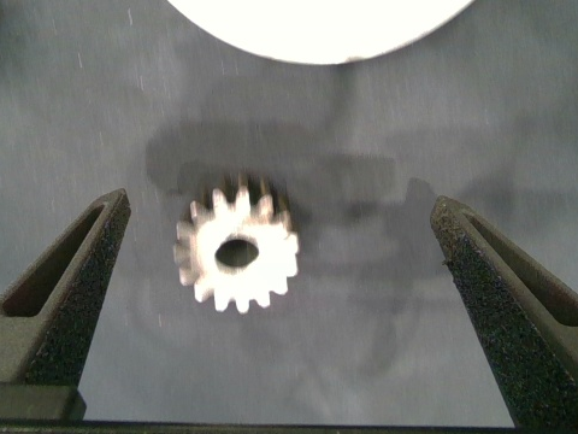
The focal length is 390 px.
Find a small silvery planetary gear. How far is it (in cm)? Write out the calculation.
Pixel: (236, 248)
Opposite edges: (179, 266), (290, 229)
Span in the image = √((290 − 179)² + (266 − 229)²) = 117 px
Real span ≈ 3.9 cm
Depth = focal length × real span / span in the image = 390 × 3.9 / 117 = 13.0 cm
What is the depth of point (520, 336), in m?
0.081
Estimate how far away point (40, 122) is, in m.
0.136
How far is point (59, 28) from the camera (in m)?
0.126
